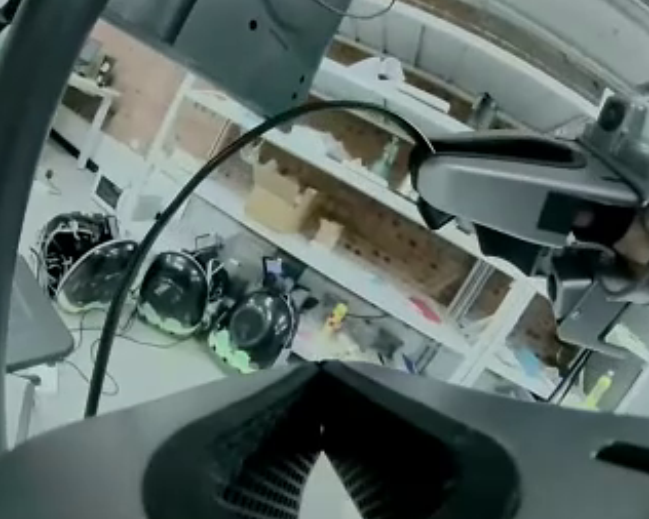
deeper object, pixel (128, 181) vs pixel (111, 280) - Pixel (128, 181).
farther object (pixel (475, 52) | pixel (77, 91)) - Pixel (77, 91).
range to pixel (89, 120) - 2.4 metres.
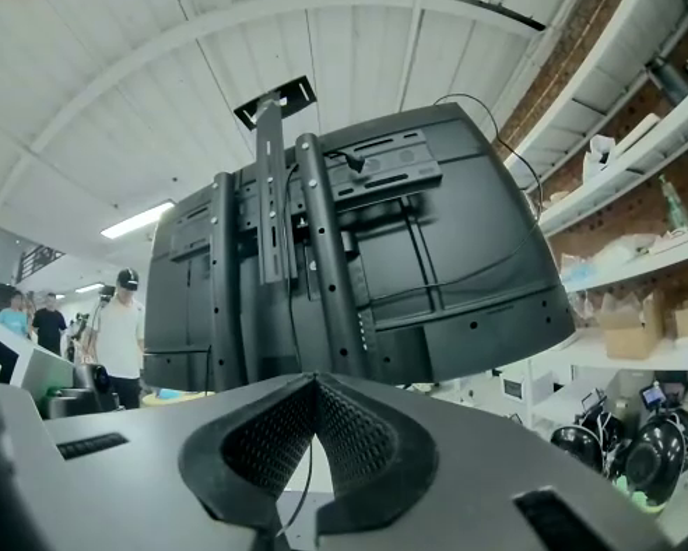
deeper object, pixel (206, 217) vs pixel (151, 287) - Pixel (151, 287).
farther object (pixel (319, 364) | pixel (267, 141)) - Pixel (267, 141).
range to pixel (259, 174) - 0.4 metres.
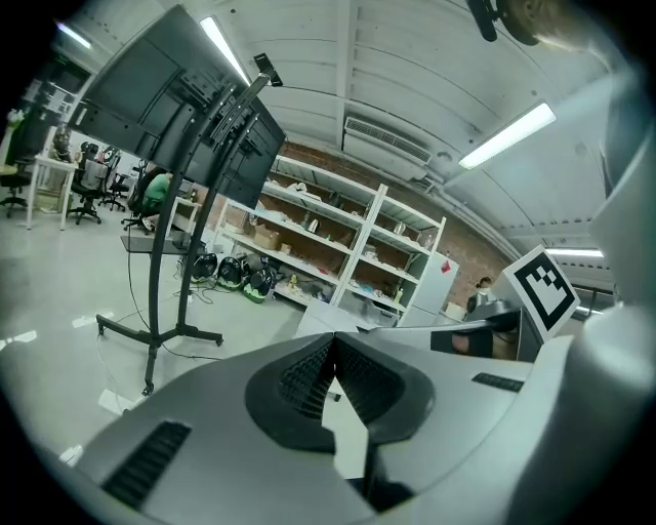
deeper object, pixel (250, 310) vs pixel (265, 150) - Pixel (250, 310).
farther object (pixel (320, 187) | pixel (425, 243)) - Pixel (320, 187).
range to pixel (436, 286) - 2.1 metres.
